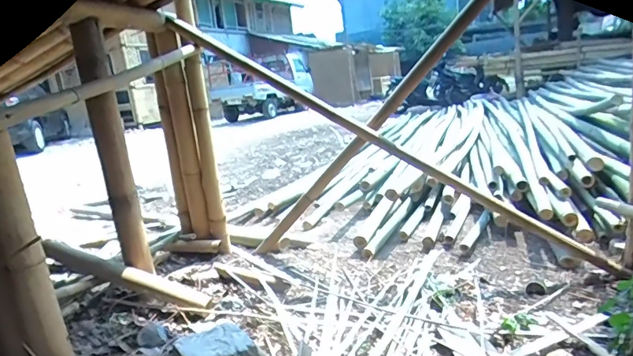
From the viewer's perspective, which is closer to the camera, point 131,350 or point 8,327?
point 8,327

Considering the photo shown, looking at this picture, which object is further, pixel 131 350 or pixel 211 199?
pixel 211 199

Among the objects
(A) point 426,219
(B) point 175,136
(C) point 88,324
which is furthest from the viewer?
(A) point 426,219

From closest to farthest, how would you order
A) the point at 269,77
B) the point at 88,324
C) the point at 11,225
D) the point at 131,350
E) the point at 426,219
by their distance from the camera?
the point at 11,225 → the point at 131,350 → the point at 88,324 → the point at 269,77 → the point at 426,219

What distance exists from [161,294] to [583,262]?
5.116 feet

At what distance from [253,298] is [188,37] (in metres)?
1.113

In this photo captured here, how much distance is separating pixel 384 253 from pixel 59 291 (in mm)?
1317

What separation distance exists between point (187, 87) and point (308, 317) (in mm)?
1151

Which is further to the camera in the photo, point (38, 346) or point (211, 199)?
point (211, 199)

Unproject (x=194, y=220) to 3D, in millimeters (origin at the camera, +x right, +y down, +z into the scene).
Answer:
(-580, 204, 2143)

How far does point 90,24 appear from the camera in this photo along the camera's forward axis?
1484 mm

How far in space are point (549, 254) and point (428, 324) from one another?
0.809 meters

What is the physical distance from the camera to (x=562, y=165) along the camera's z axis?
79.78 inches

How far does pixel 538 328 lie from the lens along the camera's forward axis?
1.356m

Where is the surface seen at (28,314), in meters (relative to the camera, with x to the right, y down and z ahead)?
(-0.730, 0.346, 1.140)

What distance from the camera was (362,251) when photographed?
82.09 inches

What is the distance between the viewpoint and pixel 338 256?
6.940ft

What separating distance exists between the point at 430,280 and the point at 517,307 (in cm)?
30.6

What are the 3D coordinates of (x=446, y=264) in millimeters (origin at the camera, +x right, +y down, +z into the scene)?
(549, 363, 1895)

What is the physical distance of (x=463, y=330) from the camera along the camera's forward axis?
1348mm

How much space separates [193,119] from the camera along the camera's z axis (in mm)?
2035

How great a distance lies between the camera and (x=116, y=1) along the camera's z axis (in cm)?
166.1

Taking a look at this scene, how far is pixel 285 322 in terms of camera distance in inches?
59.42
